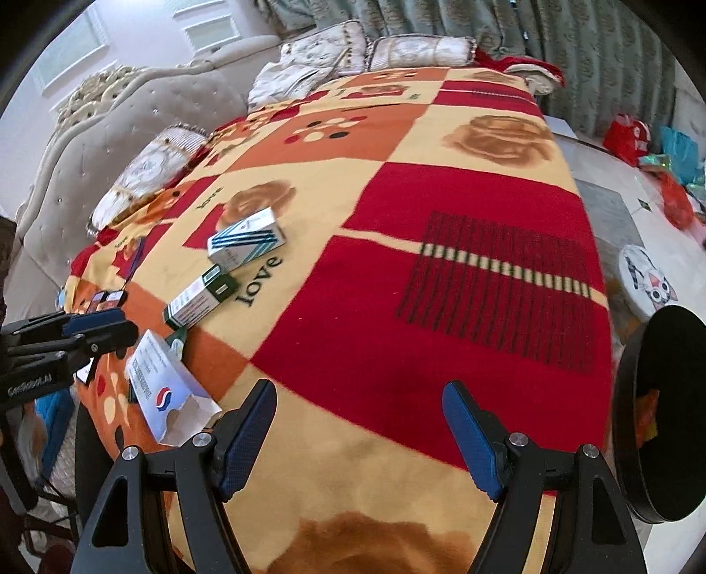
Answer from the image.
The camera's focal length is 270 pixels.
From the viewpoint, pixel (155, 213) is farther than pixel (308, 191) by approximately three hundred eighty-two millimetres.
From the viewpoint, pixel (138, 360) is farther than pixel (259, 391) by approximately seventy-two millimetres.
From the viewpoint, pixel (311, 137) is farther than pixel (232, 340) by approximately one hundred ninety-four millimetres.
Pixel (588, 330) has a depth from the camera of one hundred thirty-two millimetres.
